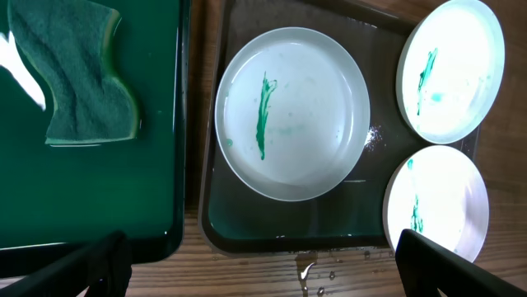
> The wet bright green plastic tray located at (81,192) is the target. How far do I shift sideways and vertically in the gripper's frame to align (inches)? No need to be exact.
Left: 7 inches, down: 3 inches.
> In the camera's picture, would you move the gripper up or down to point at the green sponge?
Up.
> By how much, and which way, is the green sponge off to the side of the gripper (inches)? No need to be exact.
Left: 6 inches.
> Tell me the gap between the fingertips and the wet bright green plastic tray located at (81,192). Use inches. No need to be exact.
Approx. 9 inches.
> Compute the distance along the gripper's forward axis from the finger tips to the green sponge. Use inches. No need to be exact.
Approx. 6 inches.
